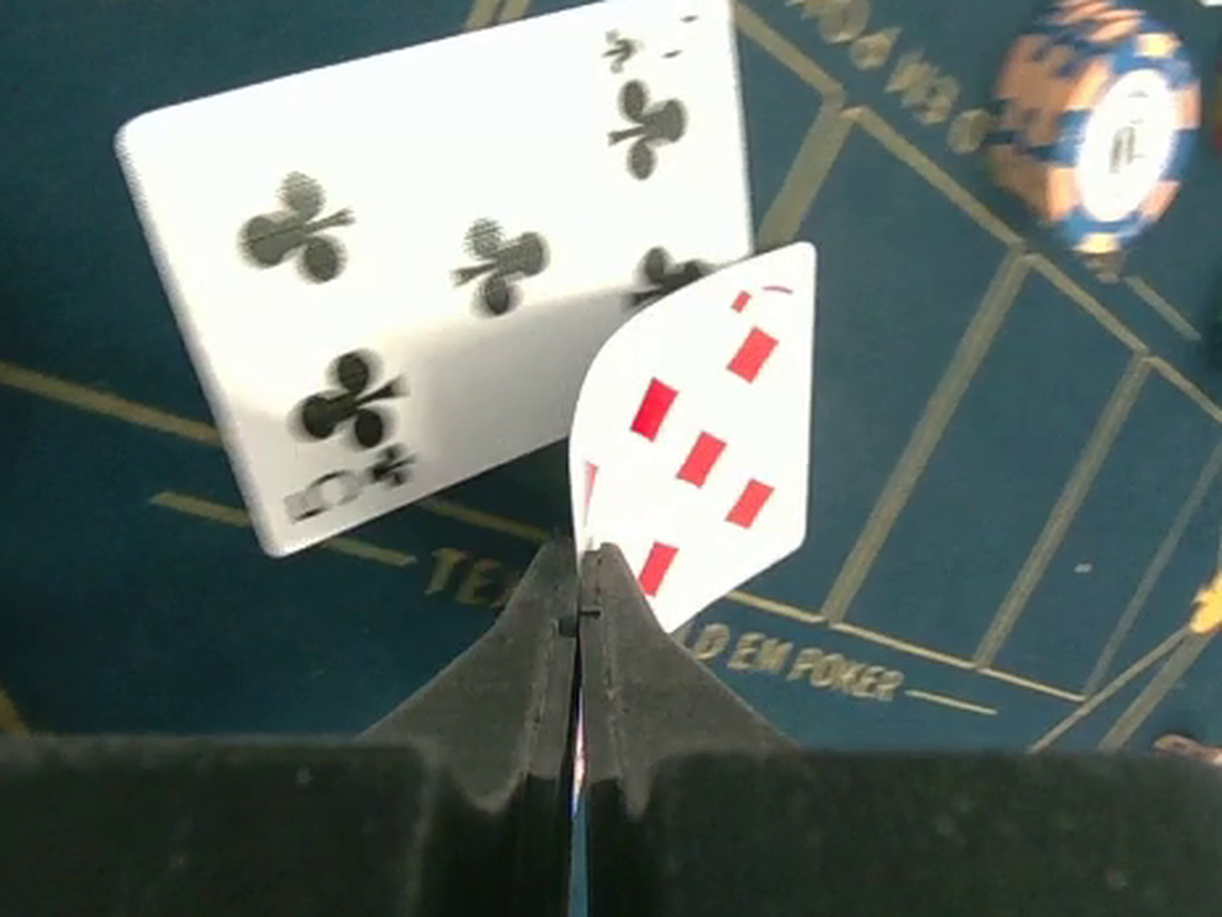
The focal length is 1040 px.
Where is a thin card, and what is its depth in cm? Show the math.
Location: (406, 238)
Edge pixels: (415, 48), (547, 443)
Size in the image = √((547 - 415)² + (443 - 48)²) = 416 px
Real size ≈ 6.3 cm
Depth = focal length · real size / size in the image = 1040 · 6.3 / 416 = 15.8 cm
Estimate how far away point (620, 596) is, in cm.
12.0
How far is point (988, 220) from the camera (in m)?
0.20
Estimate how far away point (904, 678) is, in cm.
24.6
